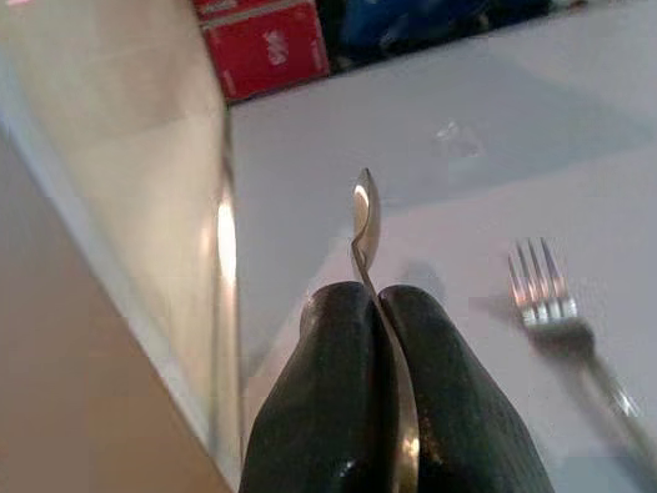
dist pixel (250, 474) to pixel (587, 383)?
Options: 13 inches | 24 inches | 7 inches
7 inches
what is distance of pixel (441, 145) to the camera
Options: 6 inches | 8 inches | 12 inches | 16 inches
16 inches
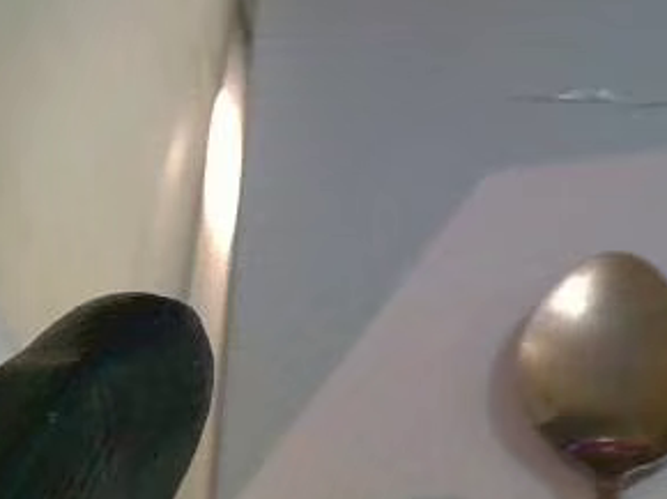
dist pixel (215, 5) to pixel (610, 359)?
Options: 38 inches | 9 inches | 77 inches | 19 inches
9 inches
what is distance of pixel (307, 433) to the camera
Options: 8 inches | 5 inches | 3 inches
8 inches
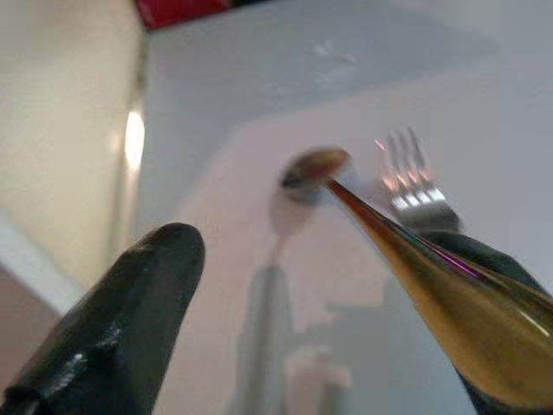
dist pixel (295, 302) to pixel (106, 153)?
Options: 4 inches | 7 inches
7 inches
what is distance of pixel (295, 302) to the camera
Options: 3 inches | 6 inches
6 inches
